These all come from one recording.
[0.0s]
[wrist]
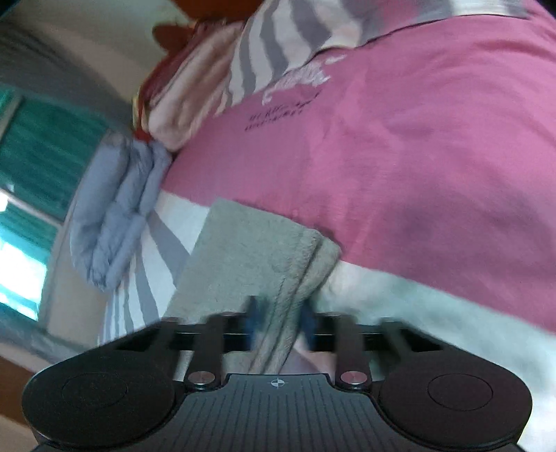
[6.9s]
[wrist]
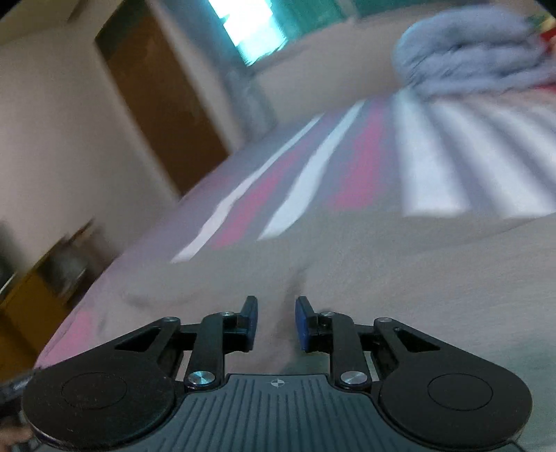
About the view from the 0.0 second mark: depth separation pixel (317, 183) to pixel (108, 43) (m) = 0.82
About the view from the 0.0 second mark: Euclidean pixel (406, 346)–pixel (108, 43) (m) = 1.91
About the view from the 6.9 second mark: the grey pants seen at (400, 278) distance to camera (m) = 0.16
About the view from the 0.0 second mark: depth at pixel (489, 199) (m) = 0.09
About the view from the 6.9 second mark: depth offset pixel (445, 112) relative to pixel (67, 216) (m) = -1.07
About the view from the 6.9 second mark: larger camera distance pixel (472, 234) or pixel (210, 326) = pixel (472, 234)
